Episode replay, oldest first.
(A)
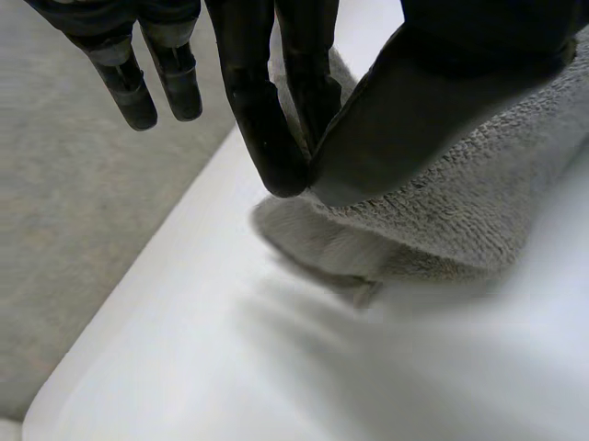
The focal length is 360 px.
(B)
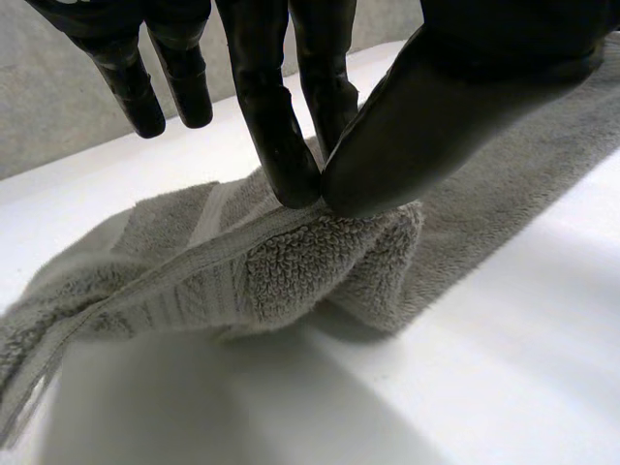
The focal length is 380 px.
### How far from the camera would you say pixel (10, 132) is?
It's about 0.579 meters away.

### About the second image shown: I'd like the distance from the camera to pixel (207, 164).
0.460 meters from the camera.

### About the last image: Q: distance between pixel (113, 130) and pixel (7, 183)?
Roughly 0.182 meters in a straight line.

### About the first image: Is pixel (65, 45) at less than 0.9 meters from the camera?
yep

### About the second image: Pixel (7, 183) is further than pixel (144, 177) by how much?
Roughly 0.108 meters farther from the camera.

